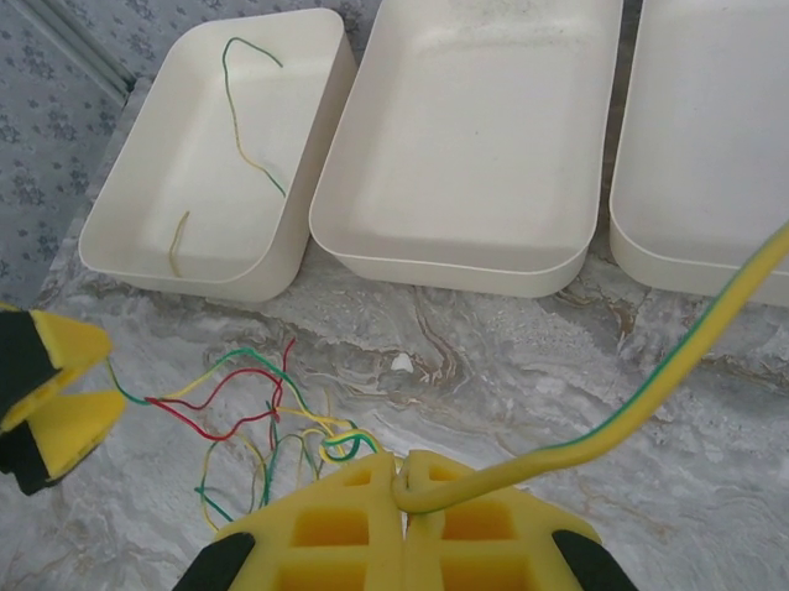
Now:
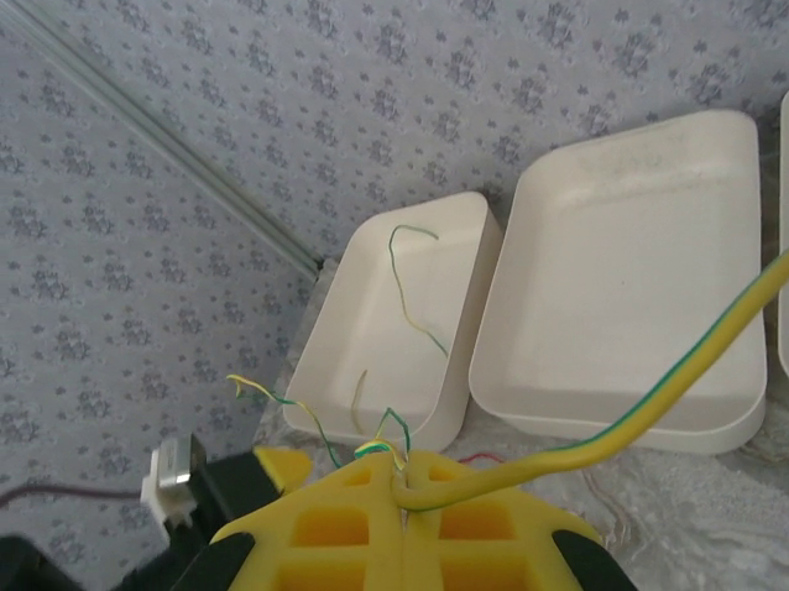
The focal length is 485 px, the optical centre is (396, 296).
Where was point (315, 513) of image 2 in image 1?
on the gripper
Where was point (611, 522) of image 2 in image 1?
[439, 360]
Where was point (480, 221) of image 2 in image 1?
[332, 50]
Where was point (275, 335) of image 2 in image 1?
[68, 167]
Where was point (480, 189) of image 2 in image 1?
[336, 9]
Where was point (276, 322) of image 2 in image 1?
[69, 150]
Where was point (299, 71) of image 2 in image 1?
out of view
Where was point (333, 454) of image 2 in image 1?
[146, 303]
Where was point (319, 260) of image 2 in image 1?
[129, 79]
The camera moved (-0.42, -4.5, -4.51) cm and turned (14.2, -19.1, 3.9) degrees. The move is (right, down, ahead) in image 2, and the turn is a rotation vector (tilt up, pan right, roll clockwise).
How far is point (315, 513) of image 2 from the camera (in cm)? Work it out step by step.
Same point in image 1: it moves with the camera, so can't triangulate
Depth by eye ≈ 7.2 cm
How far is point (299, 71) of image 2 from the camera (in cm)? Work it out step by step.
Same point in image 1: out of view, so can't triangulate
Depth by eye ≈ 62.9 cm
